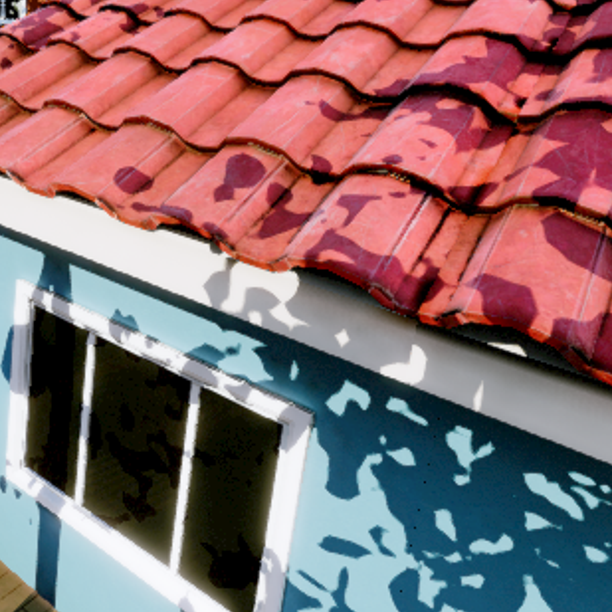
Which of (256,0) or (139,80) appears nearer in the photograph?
(139,80)

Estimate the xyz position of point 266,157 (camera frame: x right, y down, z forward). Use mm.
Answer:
(-153, -571, 2384)

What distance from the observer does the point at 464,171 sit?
2305 mm

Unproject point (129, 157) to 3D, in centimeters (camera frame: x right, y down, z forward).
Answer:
(-72, -61, 247)

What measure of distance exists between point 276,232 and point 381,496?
131cm

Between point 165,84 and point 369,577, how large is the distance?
2446mm

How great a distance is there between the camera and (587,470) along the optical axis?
2532mm

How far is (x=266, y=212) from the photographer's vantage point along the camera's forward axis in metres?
2.27

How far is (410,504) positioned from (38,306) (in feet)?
7.52

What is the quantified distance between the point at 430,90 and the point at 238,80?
896mm

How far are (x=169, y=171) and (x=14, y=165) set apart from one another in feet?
2.31

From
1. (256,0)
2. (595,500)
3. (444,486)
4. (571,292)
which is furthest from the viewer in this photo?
(256,0)

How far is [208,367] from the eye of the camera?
315cm

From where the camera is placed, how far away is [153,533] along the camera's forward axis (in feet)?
12.1

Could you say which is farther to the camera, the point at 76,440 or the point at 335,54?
the point at 76,440

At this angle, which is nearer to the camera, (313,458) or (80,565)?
(313,458)

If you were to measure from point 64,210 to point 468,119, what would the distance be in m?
1.64

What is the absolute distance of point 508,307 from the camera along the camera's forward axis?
1.78m

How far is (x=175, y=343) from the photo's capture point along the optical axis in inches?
128

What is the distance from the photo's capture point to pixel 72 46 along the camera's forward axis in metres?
3.31

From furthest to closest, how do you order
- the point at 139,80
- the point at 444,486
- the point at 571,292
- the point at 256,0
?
the point at 256,0 > the point at 139,80 > the point at 444,486 > the point at 571,292

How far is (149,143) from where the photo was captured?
254 centimetres

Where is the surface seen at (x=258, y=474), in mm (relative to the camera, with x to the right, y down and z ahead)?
(-254, 780, 3242)
